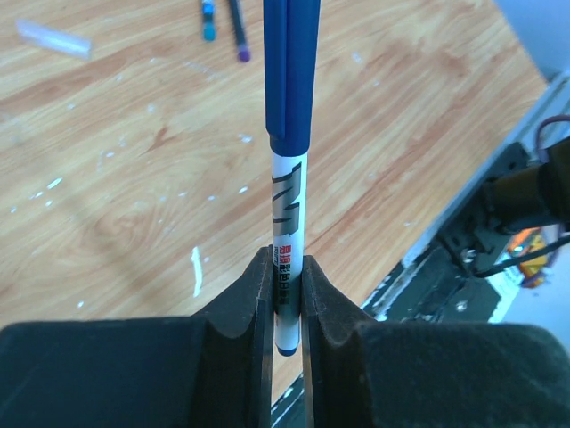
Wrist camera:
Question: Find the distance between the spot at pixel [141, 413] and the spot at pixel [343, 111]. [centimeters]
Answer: 32.9 centimeters

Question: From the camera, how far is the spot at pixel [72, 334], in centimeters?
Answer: 3.3 centimeters

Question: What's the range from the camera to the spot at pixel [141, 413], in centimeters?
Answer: 3.0 centimeters

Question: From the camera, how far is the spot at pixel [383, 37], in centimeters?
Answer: 37.5 centimeters

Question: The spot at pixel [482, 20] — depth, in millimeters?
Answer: 464 millimeters

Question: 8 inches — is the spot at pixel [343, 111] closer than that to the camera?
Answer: No

